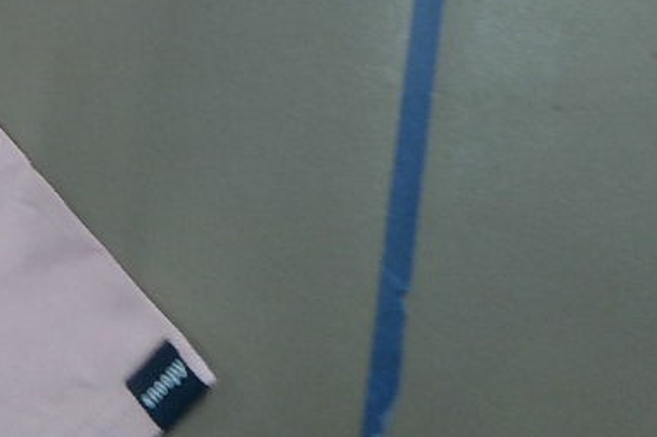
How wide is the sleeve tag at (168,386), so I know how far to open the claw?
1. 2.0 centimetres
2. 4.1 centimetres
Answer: 1
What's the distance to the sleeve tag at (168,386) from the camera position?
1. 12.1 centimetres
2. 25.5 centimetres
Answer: 2
